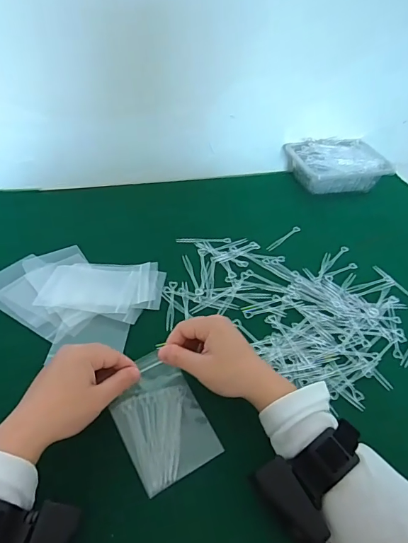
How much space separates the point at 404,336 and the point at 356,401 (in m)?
0.128

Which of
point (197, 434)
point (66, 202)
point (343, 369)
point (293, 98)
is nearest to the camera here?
point (197, 434)

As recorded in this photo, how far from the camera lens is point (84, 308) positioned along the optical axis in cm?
49.1

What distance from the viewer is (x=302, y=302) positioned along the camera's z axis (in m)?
0.538

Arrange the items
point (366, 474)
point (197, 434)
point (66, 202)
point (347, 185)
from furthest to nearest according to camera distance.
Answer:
1. point (347, 185)
2. point (66, 202)
3. point (197, 434)
4. point (366, 474)

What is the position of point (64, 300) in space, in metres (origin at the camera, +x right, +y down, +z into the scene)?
(-0.177, 0.036, 0.502)

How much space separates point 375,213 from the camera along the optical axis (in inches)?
28.94

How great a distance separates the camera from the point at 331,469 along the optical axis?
1.099 feet

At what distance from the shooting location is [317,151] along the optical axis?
72.5 centimetres

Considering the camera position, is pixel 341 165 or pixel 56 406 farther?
pixel 341 165

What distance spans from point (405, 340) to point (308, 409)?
22.4 centimetres

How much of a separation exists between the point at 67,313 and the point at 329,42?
2.279ft

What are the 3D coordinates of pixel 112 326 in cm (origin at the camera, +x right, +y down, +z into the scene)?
(-11.3, 6.8, 49.1)

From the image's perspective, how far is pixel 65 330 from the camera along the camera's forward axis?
47.3cm

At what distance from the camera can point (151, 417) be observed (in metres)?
0.390

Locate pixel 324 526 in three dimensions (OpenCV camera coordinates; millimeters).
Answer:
(99, 211, 328)

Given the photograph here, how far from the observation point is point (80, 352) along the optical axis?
365 millimetres

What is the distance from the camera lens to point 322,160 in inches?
27.98

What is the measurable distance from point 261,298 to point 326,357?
0.380 feet

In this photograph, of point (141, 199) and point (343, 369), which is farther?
point (141, 199)

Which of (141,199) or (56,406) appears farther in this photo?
(141,199)

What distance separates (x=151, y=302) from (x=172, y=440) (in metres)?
0.179

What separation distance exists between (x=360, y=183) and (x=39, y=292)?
1.903 ft
